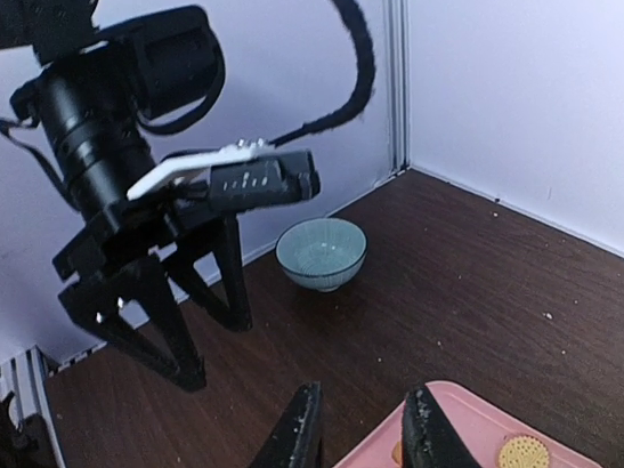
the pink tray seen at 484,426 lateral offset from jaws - right: 4.6in
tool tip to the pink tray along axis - 5.0in
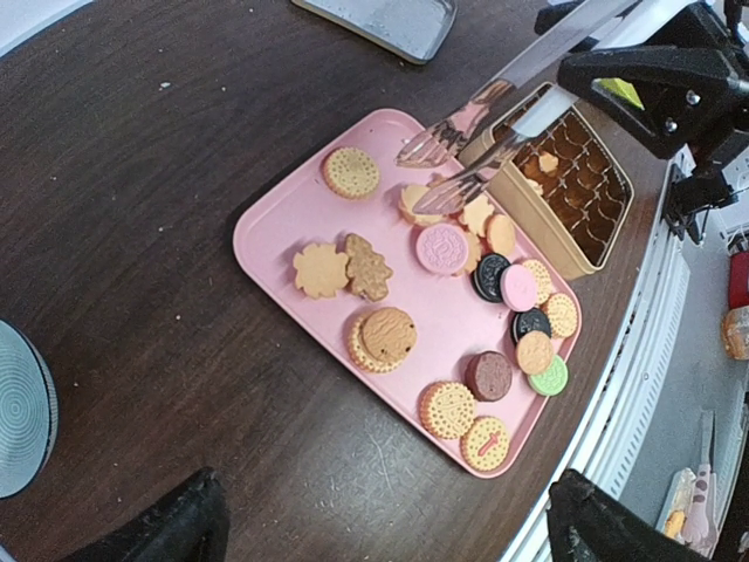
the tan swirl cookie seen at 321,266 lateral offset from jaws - left: 2.0in
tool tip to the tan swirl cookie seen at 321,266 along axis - 8.1in
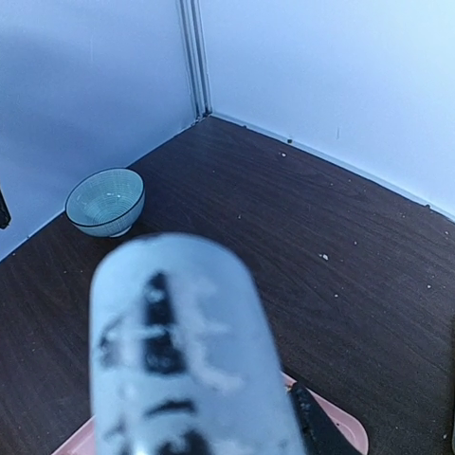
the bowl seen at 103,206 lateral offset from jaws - left: 7.0in
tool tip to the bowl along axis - 13.7in
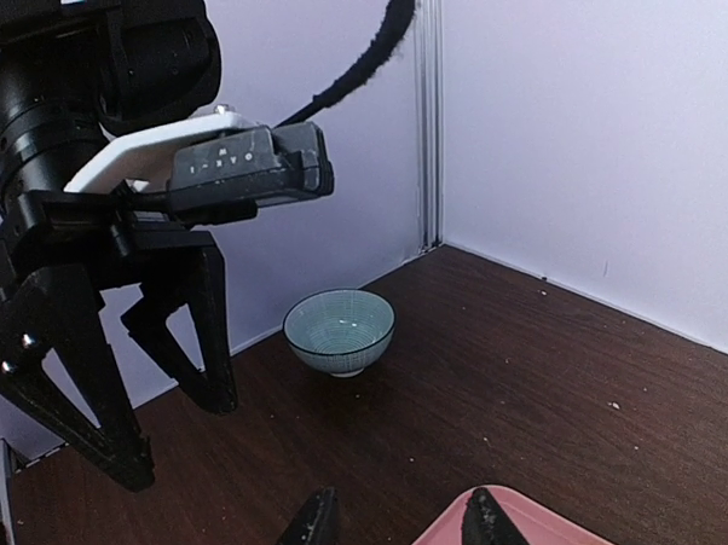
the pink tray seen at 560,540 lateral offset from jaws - right: 4.7in
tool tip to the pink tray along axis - 3.4in
